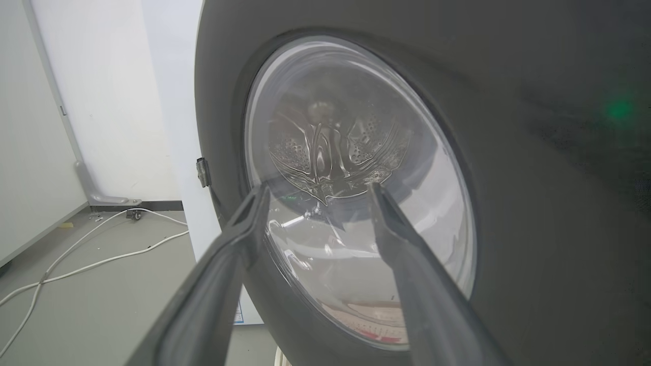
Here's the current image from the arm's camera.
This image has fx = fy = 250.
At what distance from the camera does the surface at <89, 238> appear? 93.3 cm
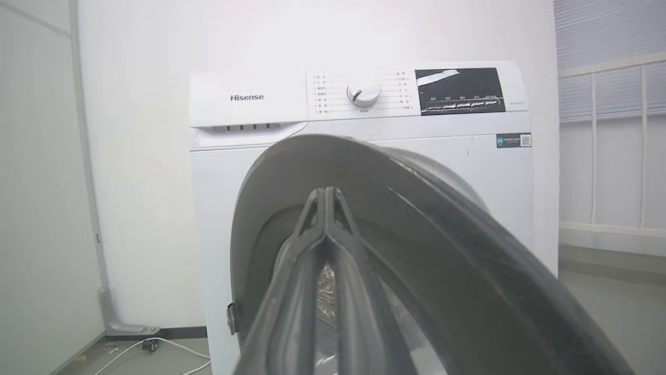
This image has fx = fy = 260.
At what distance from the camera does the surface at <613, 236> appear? 143.1 cm
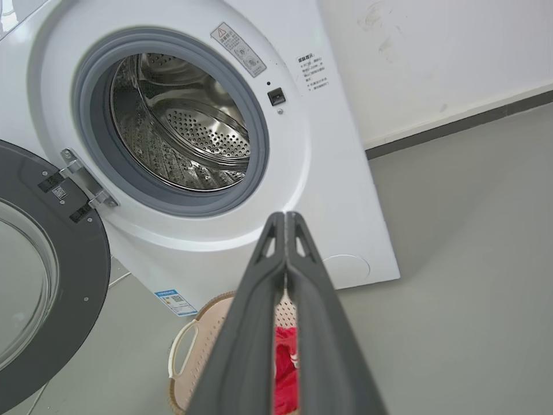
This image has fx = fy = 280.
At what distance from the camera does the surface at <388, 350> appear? 54.8 cm
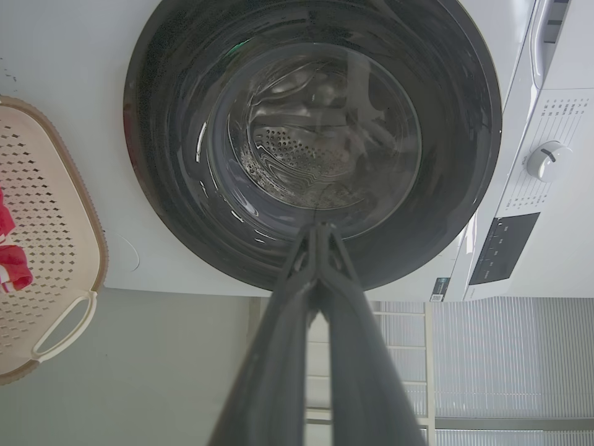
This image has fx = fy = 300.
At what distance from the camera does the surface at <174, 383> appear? 100.2 cm
